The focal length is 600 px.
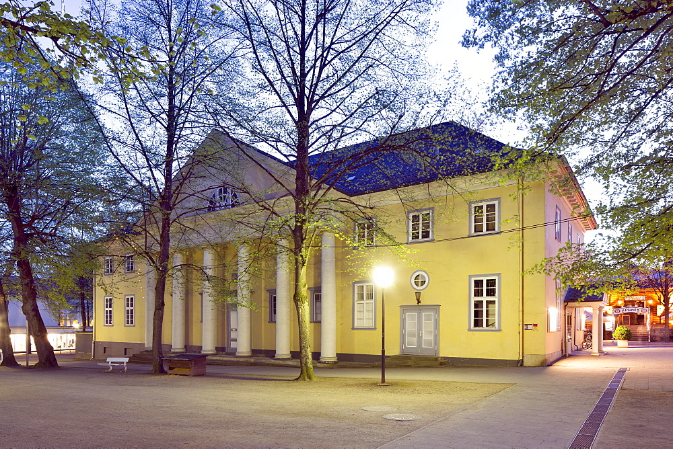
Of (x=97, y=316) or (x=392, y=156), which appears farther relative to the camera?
(x=97, y=316)

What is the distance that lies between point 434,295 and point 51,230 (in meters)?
16.0

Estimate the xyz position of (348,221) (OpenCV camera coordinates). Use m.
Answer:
(0.48, -0.12, 24.42)

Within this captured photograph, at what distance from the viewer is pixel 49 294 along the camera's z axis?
2470 centimetres

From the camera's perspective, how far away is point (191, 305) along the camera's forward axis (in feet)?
114

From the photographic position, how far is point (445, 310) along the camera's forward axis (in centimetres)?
2400

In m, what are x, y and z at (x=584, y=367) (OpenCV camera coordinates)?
(8.75, 5.05, 21.02)

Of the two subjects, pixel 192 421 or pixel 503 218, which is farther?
pixel 503 218

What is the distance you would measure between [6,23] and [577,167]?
398 inches

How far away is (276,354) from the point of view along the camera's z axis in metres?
26.6

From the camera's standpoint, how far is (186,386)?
17.1m

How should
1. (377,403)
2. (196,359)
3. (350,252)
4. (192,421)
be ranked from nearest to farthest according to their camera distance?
(192,421)
(377,403)
(196,359)
(350,252)

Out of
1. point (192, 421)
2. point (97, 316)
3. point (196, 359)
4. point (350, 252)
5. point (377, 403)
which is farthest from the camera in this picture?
point (97, 316)

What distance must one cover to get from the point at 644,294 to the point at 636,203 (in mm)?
54992

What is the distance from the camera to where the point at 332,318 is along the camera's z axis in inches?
1008

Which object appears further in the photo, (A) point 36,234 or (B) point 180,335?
(B) point 180,335

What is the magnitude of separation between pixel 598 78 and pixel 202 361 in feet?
55.2

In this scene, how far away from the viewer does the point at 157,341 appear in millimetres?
23328

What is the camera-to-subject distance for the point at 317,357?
2766 cm

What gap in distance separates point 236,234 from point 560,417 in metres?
15.6

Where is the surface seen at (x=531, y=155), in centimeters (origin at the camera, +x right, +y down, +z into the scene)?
(366, -130, 1120)

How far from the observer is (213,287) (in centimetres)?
2238

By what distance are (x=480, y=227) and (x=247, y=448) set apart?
55.6 feet
